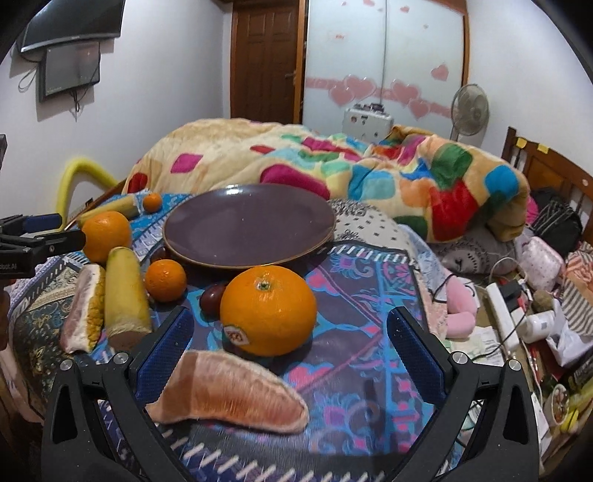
viewer distance to the spot at pixel column 166, row 247 - 21 cm.
viewer distance to the spot at pixel column 228, row 394 - 10 cm.
viewer distance to the spot at pixel column 245, row 141 - 76 cm.
viewer distance to the spot at pixel column 205, row 207 - 28 cm.
viewer distance to the spot at pixel column 268, row 181 - 47 cm.
viewer distance to the spot at pixel column 216, row 79 - 203 cm.
